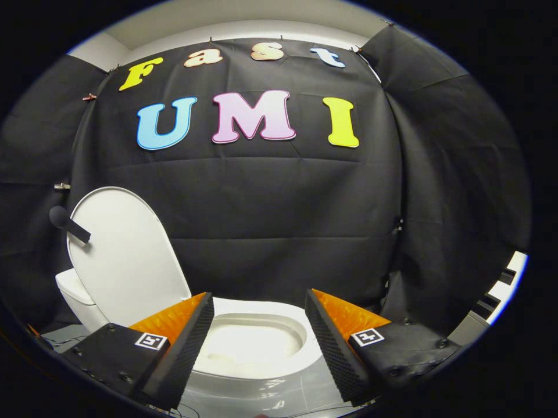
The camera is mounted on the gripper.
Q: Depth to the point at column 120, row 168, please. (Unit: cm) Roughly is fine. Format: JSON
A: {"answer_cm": 68}
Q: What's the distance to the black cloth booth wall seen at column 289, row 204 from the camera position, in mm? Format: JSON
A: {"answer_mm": 795}
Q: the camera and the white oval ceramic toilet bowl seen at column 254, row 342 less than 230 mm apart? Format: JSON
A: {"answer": false}
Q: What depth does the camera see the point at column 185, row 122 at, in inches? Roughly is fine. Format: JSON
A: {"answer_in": 29}
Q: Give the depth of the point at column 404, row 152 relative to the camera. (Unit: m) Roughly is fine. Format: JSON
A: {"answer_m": 0.80}
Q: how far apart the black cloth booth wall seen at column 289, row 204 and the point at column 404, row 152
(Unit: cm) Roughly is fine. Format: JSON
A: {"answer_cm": 70}
